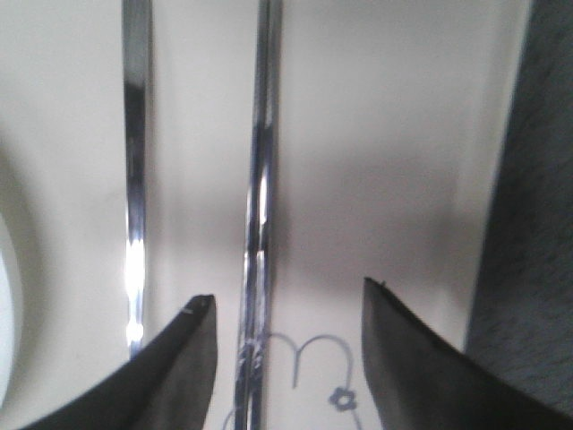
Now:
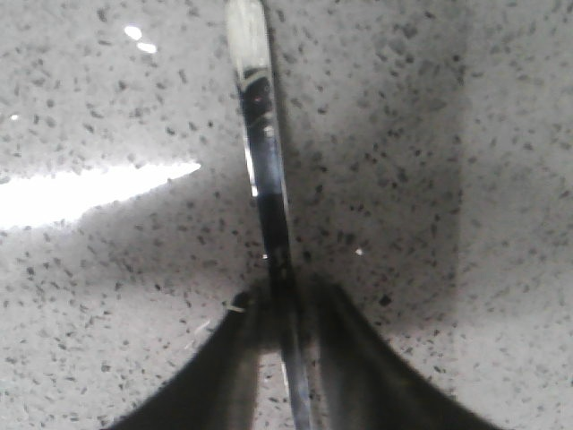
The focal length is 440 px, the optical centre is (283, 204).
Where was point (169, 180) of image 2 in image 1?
out of view
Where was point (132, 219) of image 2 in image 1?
out of view
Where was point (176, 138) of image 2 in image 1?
out of view
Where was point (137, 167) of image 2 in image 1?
out of view
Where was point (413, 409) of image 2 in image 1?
on the gripper
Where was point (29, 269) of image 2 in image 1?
out of view
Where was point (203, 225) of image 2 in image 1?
out of view
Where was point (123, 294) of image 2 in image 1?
out of view
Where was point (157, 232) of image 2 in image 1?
out of view
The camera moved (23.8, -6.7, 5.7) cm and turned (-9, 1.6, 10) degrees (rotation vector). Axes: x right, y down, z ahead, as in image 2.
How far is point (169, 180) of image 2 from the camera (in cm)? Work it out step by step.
Same point in image 1: out of view, so can't triangulate
Estimated depth ~ 11.2 cm
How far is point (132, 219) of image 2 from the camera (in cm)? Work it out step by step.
Same point in image 1: out of view, so can't triangulate
Estimated depth ~ 11.5 cm
